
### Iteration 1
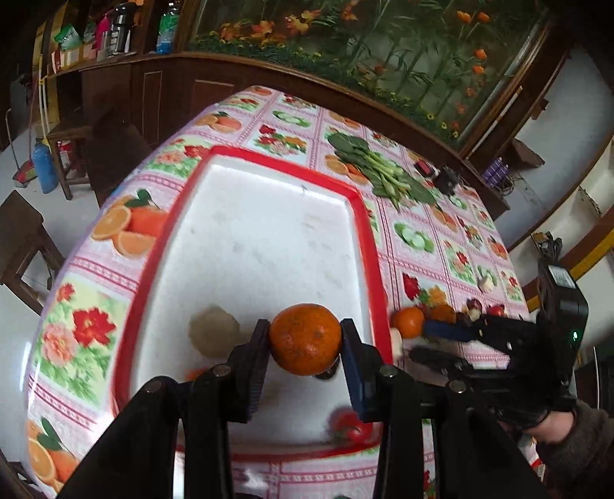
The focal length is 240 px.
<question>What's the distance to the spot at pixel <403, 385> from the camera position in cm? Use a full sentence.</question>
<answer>The camera's distance to the spot at pixel <403, 385> comes out to 6.8 cm.</answer>

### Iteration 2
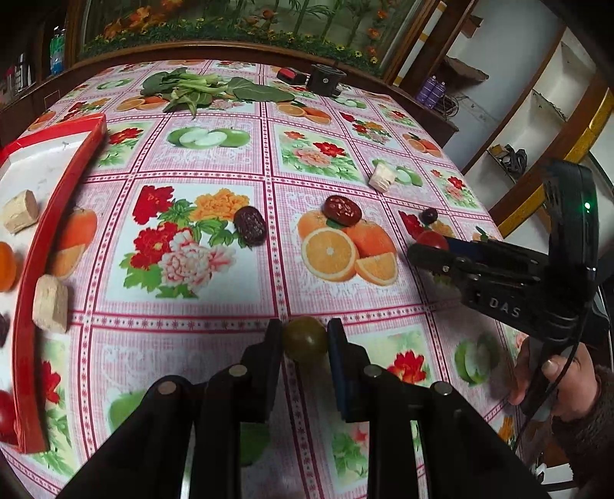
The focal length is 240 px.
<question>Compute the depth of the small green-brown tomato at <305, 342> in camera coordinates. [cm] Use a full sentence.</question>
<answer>The distance between the lens and the small green-brown tomato at <305, 342> is 10.9 cm.</answer>

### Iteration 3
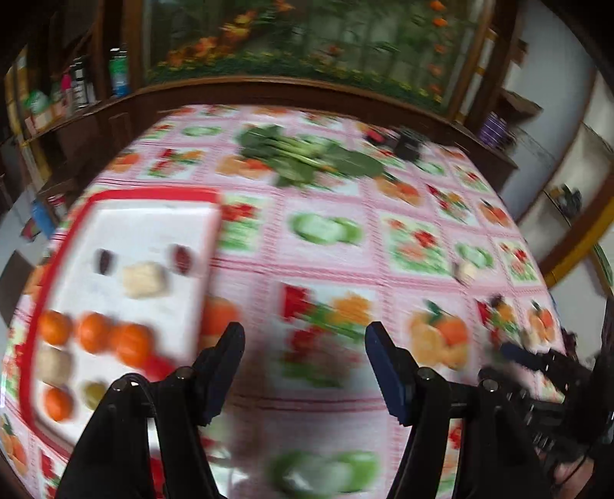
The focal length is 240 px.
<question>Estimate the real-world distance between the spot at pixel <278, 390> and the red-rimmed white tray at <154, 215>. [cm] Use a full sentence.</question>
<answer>The distance of the spot at pixel <278, 390> from the red-rimmed white tray at <154, 215> is about 23.9 cm.</answer>
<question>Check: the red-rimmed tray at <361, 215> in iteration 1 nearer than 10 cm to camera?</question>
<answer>no</answer>
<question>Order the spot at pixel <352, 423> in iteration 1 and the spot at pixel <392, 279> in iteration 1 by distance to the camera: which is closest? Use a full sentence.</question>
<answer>Looking at the spot at pixel <352, 423> in iteration 1 and the spot at pixel <392, 279> in iteration 1, what sits nearer the lens is the spot at pixel <352, 423> in iteration 1.</answer>
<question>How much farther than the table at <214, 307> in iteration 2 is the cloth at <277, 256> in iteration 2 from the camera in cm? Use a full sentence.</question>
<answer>Compared with the table at <214, 307> in iteration 2, the cloth at <277, 256> in iteration 2 is farther from the lens by 3.1 cm.</answer>
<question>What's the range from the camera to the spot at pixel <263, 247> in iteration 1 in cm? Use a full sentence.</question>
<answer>The range from the camera to the spot at pixel <263, 247> in iteration 1 is 22.7 cm.</answer>
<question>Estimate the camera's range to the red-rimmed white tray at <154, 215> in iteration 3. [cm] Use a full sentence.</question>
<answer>The red-rimmed white tray at <154, 215> in iteration 3 has a depth from the camera of 24.1 cm.</answer>
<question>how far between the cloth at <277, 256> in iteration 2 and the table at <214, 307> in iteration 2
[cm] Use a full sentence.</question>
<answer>In the real scene, the cloth at <277, 256> in iteration 2 and the table at <214, 307> in iteration 2 are separated by 5.4 cm, point to point.</answer>
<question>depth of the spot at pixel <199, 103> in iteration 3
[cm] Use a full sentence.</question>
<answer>Measured from the camera, the spot at pixel <199, 103> in iteration 3 is 90.8 cm away.</answer>
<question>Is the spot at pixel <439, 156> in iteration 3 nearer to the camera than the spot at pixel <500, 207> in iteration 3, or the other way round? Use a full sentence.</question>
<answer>Between the spot at pixel <500, 207> in iteration 3 and the spot at pixel <439, 156> in iteration 3, the one that comes first in depth is the spot at pixel <500, 207> in iteration 3.</answer>
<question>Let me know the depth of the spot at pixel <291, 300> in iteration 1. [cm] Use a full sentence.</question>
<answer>The spot at pixel <291, 300> in iteration 1 lies at roughly 20.8 cm from the camera.</answer>
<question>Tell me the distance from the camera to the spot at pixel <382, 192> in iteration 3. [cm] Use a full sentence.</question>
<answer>The estimated depth of the spot at pixel <382, 192> in iteration 3 from the camera is 33.3 cm.</answer>
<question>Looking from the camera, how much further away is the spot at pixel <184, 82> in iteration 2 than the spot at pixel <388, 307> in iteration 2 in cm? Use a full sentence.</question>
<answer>From the camera, the spot at pixel <184, 82> in iteration 2 is more distant than the spot at pixel <388, 307> in iteration 2 by 7.9 cm.</answer>
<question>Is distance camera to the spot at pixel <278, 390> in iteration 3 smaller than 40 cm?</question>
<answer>yes</answer>
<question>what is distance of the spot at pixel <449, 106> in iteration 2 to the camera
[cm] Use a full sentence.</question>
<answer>Relative to the camera, the spot at pixel <449, 106> in iteration 2 sits at a depth of 109.3 cm.</answer>
